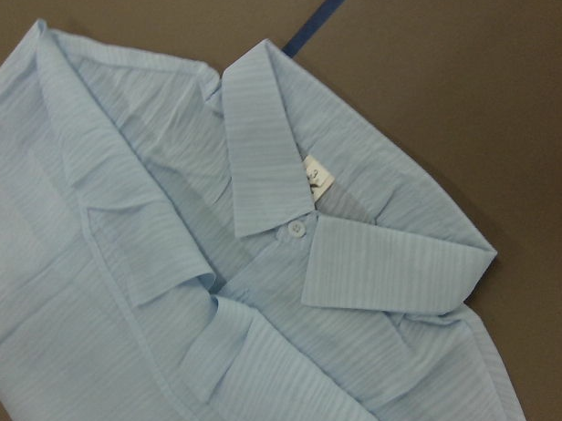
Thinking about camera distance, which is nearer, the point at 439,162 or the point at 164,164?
the point at 439,162

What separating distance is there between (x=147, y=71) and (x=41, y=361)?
10.69 inches

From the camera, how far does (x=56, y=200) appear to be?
359 mm

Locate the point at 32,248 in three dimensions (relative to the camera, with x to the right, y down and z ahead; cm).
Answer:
(-22.0, 3.4, 37.2)

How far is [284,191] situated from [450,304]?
0.126 meters

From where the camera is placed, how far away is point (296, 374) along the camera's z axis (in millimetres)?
286

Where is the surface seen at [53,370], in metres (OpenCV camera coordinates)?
(-0.202, 0.142, 0.371)

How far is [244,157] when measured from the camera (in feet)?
0.980

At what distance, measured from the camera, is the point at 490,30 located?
243 mm

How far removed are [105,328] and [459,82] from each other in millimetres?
323

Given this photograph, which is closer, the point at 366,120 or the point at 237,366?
the point at 366,120

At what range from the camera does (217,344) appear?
1.011 ft

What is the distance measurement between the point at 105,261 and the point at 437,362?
25.9 centimetres

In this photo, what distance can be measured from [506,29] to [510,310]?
0.162m

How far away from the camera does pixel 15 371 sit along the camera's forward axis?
15.20 inches

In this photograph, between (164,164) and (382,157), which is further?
(164,164)

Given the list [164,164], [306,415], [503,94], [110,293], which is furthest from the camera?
[110,293]

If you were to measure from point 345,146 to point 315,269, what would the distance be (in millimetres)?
84

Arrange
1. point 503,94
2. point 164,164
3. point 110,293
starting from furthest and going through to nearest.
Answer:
point 110,293, point 164,164, point 503,94

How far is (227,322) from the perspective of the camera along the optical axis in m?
0.301

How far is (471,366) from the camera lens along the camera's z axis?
252 millimetres

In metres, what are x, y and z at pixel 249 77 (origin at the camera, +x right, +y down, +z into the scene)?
(-0.022, -0.092, 0.291)

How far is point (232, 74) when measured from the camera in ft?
0.968
